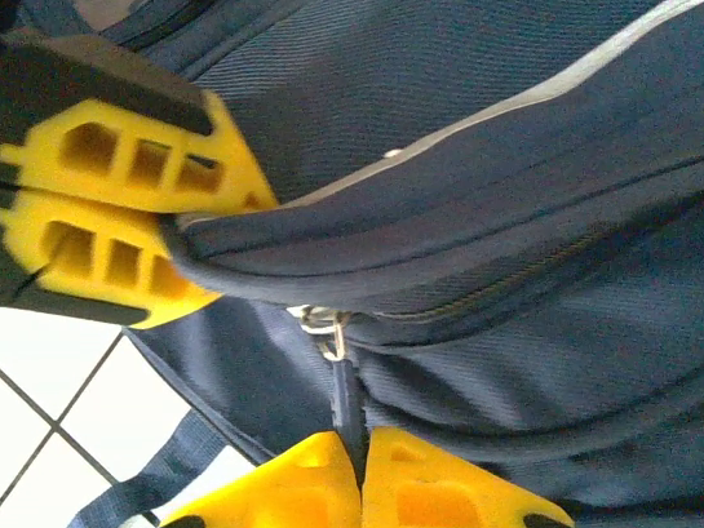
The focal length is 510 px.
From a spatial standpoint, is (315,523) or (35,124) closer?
(315,523)

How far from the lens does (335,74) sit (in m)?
0.164

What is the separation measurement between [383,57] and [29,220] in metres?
0.111

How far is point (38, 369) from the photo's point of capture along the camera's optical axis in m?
0.256

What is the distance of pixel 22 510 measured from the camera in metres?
0.234

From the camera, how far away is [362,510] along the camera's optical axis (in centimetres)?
6.4

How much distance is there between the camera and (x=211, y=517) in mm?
63

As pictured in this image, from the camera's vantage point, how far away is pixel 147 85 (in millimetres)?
99

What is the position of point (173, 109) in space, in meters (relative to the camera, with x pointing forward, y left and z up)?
(0.103, 0.036, 0.031)

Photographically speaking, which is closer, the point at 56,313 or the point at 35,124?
the point at 35,124

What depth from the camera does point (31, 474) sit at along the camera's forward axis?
239mm

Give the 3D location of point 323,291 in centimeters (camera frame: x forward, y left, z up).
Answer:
(10.5, 0.6, -0.6)

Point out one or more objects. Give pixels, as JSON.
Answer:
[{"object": "metal slider", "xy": [324, 327]}]

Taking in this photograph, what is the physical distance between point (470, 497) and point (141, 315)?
0.303 feet

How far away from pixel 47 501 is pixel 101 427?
0.134 ft

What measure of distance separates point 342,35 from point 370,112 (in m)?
0.033

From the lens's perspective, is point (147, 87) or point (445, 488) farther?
point (147, 87)

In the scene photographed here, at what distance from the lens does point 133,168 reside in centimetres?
10.6
